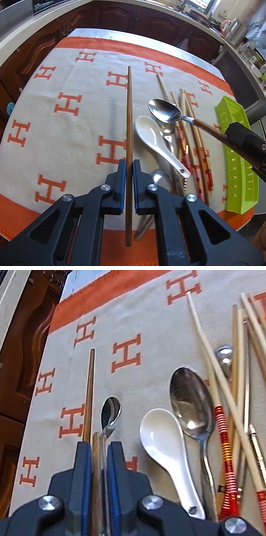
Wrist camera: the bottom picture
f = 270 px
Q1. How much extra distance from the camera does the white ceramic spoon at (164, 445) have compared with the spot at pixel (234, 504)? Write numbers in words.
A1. seven centimetres

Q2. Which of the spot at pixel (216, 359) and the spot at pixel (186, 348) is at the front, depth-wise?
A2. the spot at pixel (216, 359)

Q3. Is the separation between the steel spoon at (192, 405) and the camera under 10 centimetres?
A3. no

